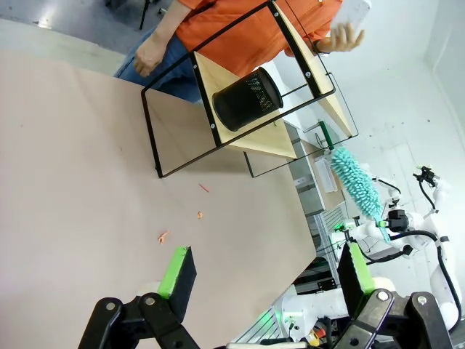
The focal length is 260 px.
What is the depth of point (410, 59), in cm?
261.0
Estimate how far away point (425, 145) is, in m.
2.505
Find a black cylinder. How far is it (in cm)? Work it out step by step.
Location: (252, 97)
Endpoints: (218, 117), (275, 84)
Apparent size = √((275 - 218)² + (117 - 84)²) = 66 px
True size ≈ 10.7 cm
Depth = focal length · true size / apparent size = 260 · 10.7 / 66 = 42.2 cm
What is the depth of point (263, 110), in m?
0.408
